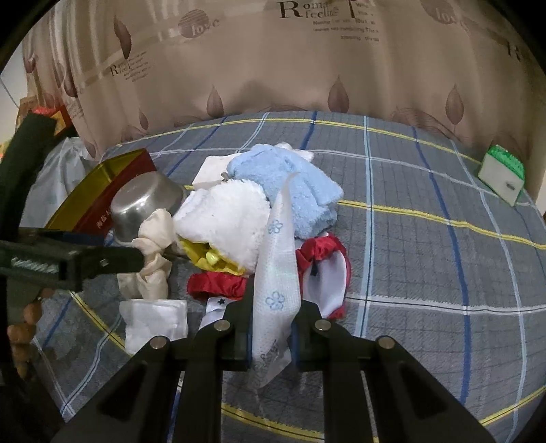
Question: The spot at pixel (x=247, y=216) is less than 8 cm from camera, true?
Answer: No.

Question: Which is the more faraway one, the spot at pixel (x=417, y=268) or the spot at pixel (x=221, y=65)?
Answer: The spot at pixel (x=221, y=65).

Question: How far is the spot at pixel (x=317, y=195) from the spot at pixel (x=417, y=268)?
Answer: 11.4 cm.

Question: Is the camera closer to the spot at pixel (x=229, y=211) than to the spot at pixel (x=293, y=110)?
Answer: Yes.

